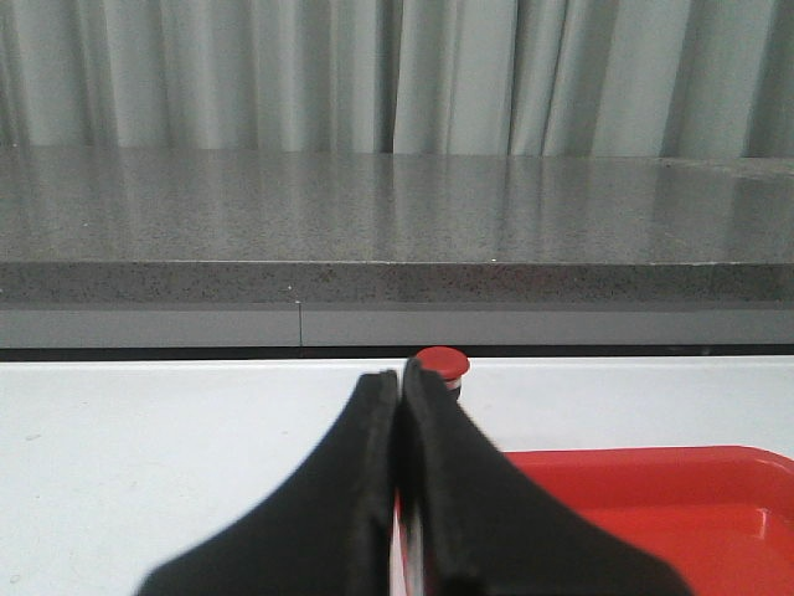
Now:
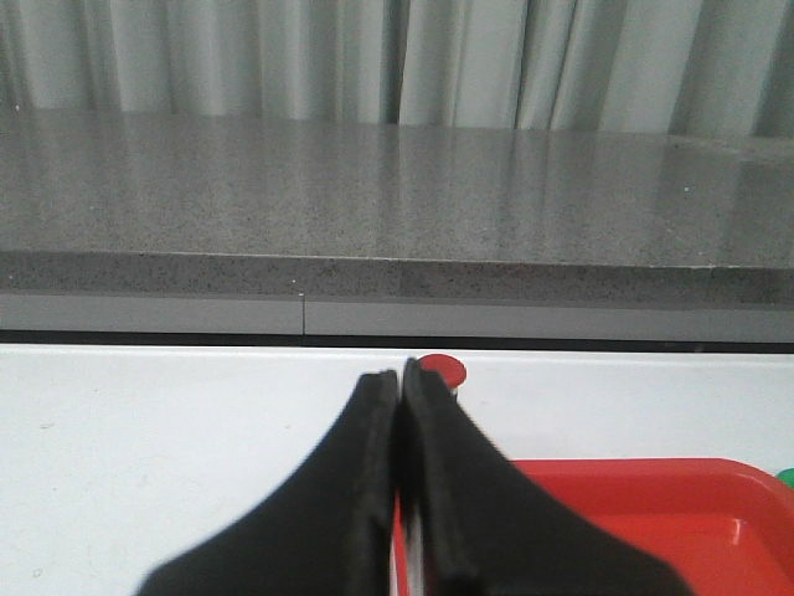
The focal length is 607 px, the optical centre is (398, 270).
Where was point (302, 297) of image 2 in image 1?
[298, 305]
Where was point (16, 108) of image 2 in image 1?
[14, 145]
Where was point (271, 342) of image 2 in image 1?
[267, 353]
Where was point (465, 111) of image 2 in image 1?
[458, 141]
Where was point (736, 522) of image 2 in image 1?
[760, 511]
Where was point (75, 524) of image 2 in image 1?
[59, 530]
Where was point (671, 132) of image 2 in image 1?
[663, 155]
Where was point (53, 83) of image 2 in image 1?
[51, 120]
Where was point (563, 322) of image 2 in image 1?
[566, 326]
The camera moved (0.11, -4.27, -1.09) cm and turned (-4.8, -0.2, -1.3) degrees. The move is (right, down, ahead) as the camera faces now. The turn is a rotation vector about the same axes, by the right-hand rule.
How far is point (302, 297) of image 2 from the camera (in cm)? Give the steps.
Match in image 1: (298, 305)
Lens distortion: small
Corrected for the turn = (298, 305) rotated by (4.8, 0.2, 1.3) degrees = (300, 252)
Shift in y = 252 - 297 = -45 px
Pixels from centre = 252 - 270 = -18 px
Depth = (focal length · move down - pixels from centre · move ahead) / shift = (607 · (-4.27) - (-18) · (-1.09)) / (-45) = (-2591.89 - 19.62) / (-45) = -2611.51 / (-45) = 58.0 cm
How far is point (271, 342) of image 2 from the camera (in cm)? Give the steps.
Match in image 1: (267, 353)
Lens distortion: small
Corrected for the turn = (267, 353) rotated by (4.8, 0.2, 1.3) degrees = (269, 299)
Shift in y = 299 - 342 = -43 px
Pixels from centre = 299 - 270 = 29 px
Depth = (focal length · move down - pixels from centre · move ahead) / shift = (607 · (-4.27) - 29 · (-1.09)) / (-43) = (-2591.89 - (-31.61)) / (-43) = -2560.28 / (-43) = 59.5 cm
